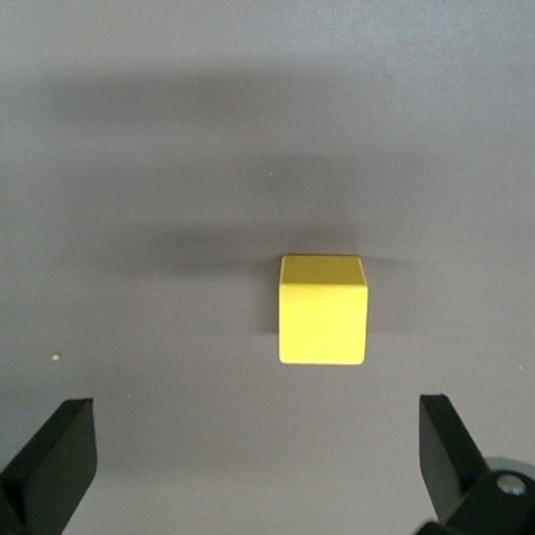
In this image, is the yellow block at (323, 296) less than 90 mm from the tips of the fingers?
Nope
